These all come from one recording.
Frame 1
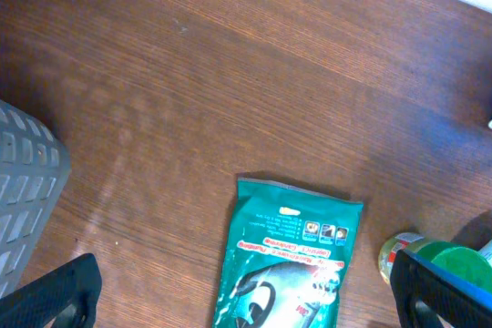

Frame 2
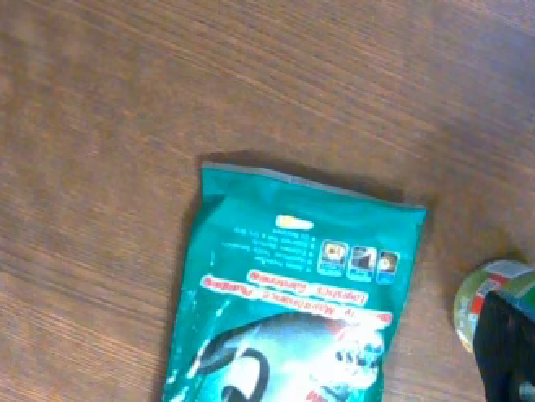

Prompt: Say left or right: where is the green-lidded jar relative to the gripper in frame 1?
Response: Right.

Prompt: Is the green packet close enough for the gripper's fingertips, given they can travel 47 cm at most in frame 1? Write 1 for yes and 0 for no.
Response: 1

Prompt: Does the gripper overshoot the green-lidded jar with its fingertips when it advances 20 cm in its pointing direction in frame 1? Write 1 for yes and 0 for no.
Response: 1

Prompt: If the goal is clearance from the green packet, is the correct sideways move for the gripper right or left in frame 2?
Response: Left.

